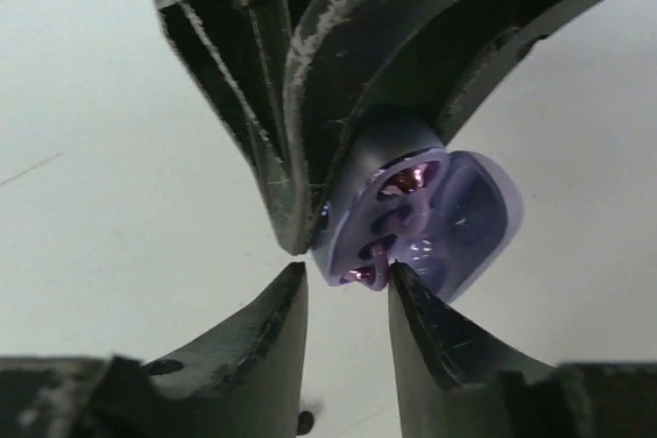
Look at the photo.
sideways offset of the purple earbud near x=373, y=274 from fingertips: Right: 0.8 centimeters
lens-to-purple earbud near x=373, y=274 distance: 15.3 centimeters
